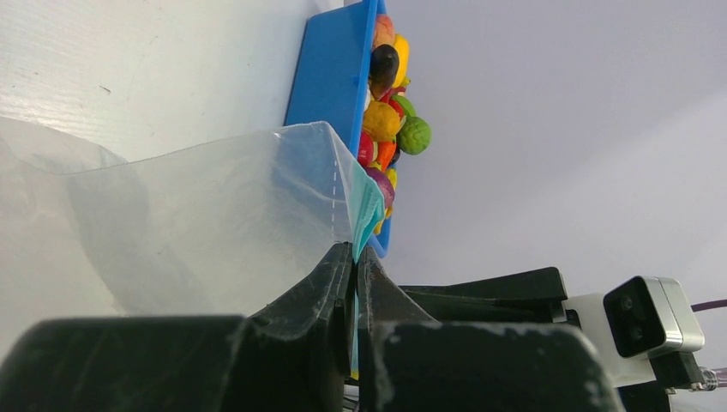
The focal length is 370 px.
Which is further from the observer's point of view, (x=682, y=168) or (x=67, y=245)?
(x=682, y=168)

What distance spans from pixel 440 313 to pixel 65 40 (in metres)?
0.305

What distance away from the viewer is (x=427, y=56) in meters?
0.812

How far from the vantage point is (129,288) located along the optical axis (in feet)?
0.921

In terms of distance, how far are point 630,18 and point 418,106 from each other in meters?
0.449

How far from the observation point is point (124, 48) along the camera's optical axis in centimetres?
28.6

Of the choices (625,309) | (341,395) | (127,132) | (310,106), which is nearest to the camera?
(341,395)

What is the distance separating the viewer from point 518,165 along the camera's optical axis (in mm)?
807

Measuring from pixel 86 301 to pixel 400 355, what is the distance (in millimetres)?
309

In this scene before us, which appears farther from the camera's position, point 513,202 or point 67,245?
point 513,202

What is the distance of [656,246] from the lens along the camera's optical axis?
781 millimetres

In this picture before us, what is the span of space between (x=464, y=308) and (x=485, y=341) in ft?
0.726

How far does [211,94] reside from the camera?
38.9cm

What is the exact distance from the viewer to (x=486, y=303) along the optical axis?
0.799ft

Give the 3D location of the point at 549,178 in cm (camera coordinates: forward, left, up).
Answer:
(80.0, -39.0, 6.8)

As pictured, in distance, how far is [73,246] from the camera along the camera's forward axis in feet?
0.825

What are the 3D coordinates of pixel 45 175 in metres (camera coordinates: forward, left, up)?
(0.233, 0.205, 0.022)

